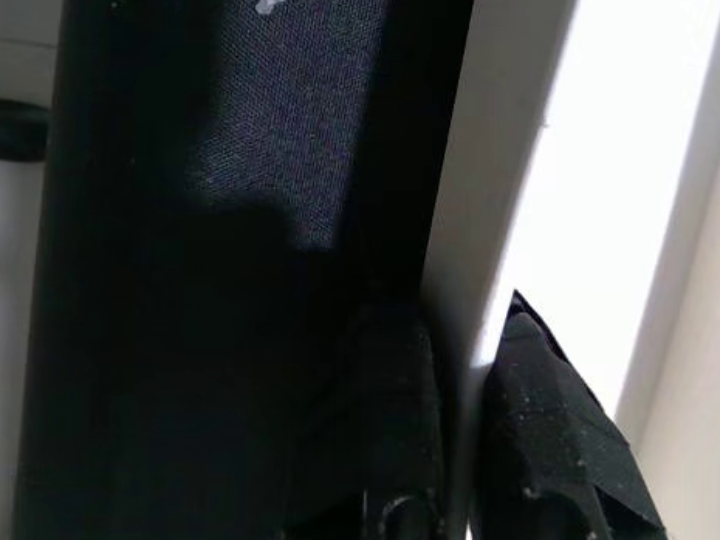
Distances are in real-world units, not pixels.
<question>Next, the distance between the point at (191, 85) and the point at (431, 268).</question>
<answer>49 mm</answer>
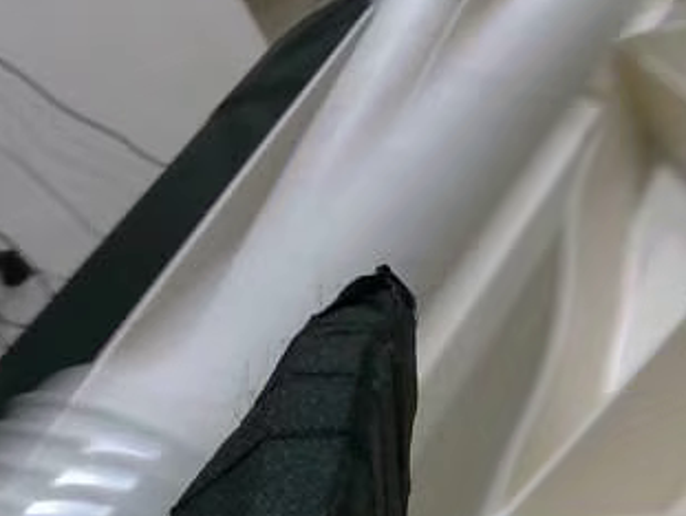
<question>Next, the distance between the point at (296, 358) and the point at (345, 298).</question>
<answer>15 mm</answer>
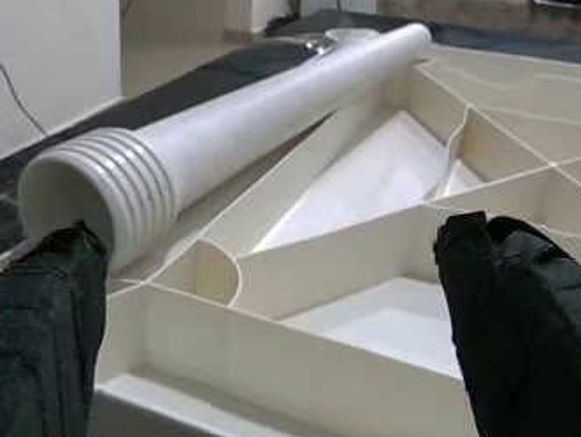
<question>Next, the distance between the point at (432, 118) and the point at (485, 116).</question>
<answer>55 mm</answer>
